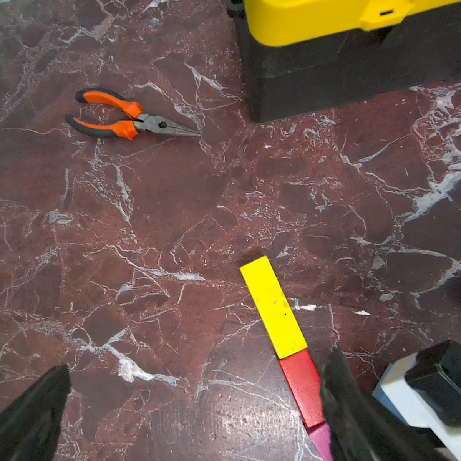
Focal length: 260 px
The gap from the gripper tips to the yellow bar at x=279, y=320 is around 18.2 cm.
The red block at x=297, y=365 is positioned to the gripper's right.
The forward offset of the red block at x=297, y=365 from the gripper's fingertips along the gripper's pointing direction is 10.3 cm.
